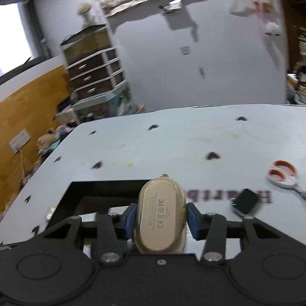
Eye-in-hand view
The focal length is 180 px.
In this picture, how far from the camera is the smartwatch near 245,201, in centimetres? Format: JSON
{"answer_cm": 23.4}
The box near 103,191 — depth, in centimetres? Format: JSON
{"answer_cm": 30.1}
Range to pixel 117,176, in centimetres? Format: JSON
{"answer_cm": 39.3}
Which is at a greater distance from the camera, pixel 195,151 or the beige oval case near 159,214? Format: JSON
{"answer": "pixel 195,151"}
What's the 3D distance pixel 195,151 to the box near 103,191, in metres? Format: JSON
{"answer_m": 0.213}
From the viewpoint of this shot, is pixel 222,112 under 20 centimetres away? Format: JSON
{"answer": false}
